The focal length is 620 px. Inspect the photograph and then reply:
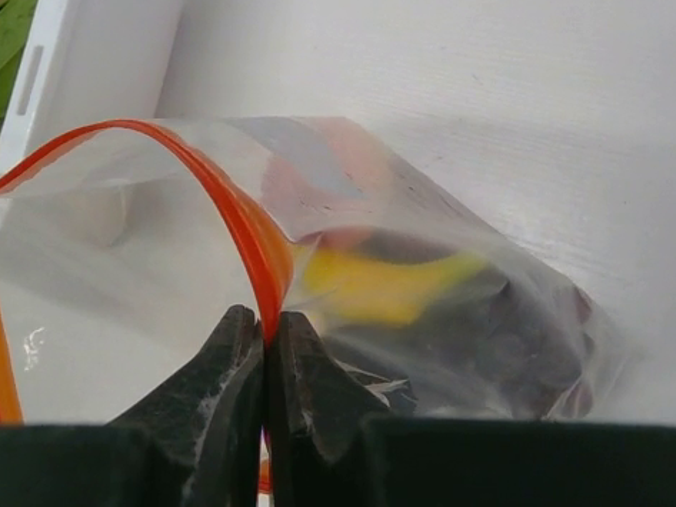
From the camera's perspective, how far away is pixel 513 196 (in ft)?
1.209

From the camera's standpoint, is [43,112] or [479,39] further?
[479,39]

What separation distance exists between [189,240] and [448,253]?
187 millimetres

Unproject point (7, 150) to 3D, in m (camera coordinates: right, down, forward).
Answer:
(-0.172, -0.054, 0.304)

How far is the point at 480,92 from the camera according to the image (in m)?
0.383

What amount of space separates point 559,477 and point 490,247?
333mm

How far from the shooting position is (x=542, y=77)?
37.2 cm

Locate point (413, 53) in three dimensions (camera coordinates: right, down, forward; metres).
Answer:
(0.047, -0.128, 0.398)

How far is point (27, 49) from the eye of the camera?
30.8 cm

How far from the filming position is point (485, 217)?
0.372 m

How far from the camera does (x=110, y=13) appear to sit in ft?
1.164

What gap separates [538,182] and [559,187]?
12mm

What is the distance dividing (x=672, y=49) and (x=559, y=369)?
186mm

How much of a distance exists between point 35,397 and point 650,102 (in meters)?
0.461

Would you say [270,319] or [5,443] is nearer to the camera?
[5,443]

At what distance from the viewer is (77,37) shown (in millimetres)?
327

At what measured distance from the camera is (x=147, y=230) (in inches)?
17.41

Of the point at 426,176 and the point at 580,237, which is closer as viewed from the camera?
the point at 580,237

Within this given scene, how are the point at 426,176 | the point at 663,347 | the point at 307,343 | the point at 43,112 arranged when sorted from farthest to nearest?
1. the point at 426,176
2. the point at 663,347
3. the point at 43,112
4. the point at 307,343

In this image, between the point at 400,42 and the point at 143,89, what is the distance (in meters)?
0.178

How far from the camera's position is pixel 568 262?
0.355 metres

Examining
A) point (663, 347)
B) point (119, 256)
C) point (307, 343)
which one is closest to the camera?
point (307, 343)

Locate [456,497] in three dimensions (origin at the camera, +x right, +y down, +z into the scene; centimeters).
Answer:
(0.6, 1.3, 3.3)
